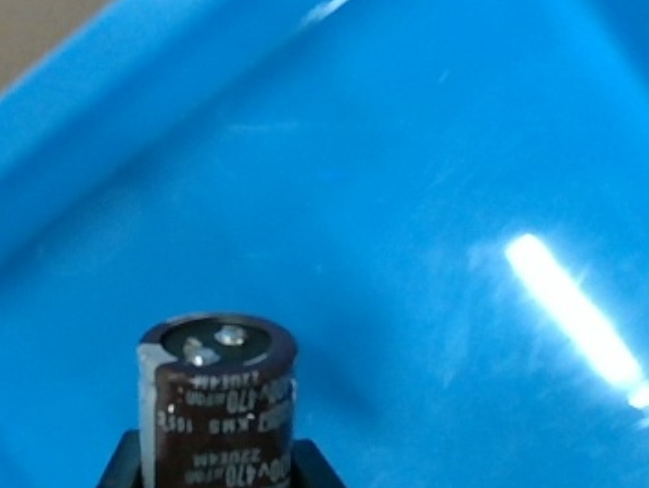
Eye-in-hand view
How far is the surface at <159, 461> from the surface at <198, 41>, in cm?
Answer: 8.7 cm.
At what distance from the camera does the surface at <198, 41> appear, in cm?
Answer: 15.2 cm.
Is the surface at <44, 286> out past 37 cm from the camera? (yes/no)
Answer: No.
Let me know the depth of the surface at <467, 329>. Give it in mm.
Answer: 182 mm.
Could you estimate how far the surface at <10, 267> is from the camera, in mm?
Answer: 182 mm.
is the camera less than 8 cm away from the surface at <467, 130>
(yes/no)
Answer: No.
